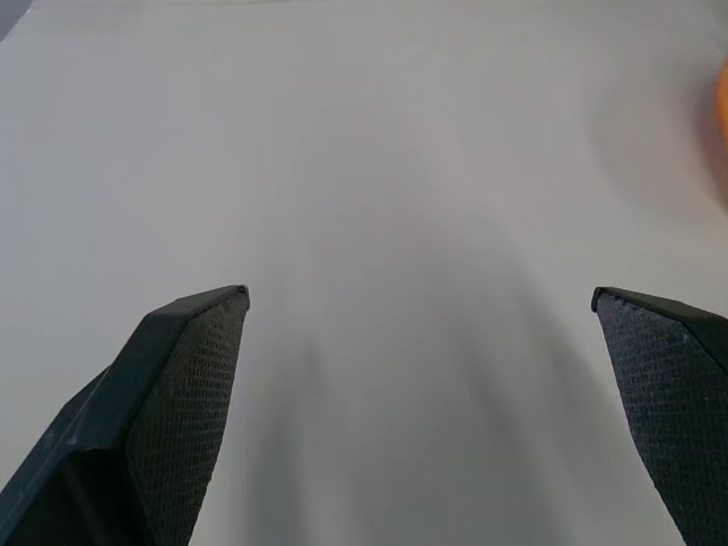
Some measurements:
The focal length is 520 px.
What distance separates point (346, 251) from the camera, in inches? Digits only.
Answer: 7.2
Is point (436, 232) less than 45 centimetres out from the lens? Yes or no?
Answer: yes
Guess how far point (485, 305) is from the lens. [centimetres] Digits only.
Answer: 16.7
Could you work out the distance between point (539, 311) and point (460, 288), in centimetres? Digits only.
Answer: 2.6
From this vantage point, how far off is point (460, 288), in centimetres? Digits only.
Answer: 17.2
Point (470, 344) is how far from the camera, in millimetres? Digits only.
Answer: 158
